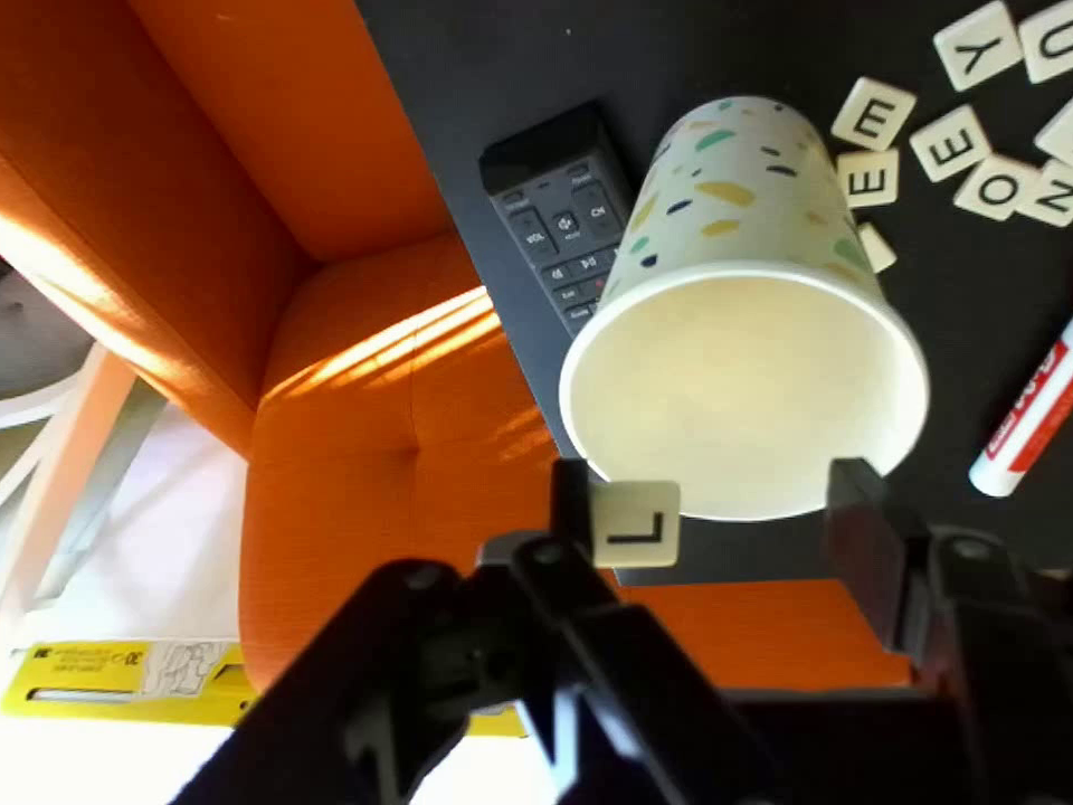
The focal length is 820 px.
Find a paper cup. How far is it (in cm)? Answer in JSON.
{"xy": [746, 372], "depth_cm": 22.5}
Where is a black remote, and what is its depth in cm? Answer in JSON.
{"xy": [552, 177], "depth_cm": 26.8}
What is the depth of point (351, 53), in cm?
71.8
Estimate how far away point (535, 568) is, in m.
0.121
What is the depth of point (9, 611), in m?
0.933
